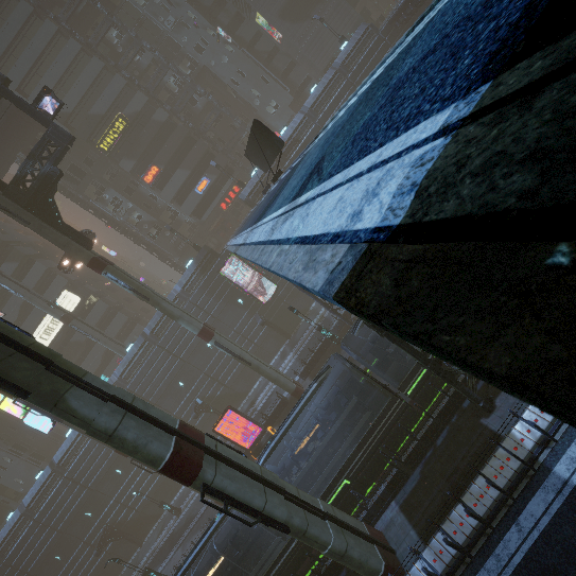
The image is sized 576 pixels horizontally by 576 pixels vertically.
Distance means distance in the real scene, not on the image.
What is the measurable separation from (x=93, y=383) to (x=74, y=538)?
137ft

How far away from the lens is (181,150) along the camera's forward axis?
44.6m

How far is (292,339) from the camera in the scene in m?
38.7

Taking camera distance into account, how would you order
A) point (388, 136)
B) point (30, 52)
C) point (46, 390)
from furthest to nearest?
point (30, 52) → point (46, 390) → point (388, 136)

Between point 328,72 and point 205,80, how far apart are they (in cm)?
2181

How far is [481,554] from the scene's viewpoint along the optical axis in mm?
11196

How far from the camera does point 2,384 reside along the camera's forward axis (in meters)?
8.86

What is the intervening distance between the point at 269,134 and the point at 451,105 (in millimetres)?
18408

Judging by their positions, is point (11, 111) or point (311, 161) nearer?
point (311, 161)

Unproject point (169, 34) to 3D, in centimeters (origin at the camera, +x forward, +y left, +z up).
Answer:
(4504, 1568, 3338)

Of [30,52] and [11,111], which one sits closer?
[11,111]

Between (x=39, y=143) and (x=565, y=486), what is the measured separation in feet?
107

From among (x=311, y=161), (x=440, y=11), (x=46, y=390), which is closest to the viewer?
(x=440, y=11)

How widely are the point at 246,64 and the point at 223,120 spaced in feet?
25.9

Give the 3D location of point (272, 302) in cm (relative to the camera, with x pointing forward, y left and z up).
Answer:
(3939, 187, -174)

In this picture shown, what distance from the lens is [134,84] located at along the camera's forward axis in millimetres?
43026

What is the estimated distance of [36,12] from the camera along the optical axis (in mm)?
39900

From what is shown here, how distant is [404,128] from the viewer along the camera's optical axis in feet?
7.07

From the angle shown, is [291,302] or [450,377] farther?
[291,302]

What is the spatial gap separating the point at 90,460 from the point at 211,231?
3188 cm

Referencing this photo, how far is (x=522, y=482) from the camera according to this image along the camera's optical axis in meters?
11.5

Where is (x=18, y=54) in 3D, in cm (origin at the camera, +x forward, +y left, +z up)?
(3984, 3170, 2742)

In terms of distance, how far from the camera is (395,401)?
16251 millimetres
